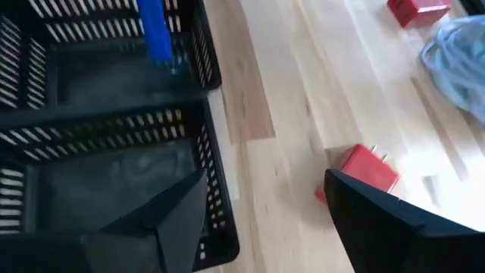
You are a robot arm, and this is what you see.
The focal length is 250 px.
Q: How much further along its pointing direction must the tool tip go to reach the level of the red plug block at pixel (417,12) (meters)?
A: 0.225 meters
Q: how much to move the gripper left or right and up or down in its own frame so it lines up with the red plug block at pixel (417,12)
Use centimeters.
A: Right: 18.9 centimeters and up: 9.2 centimeters
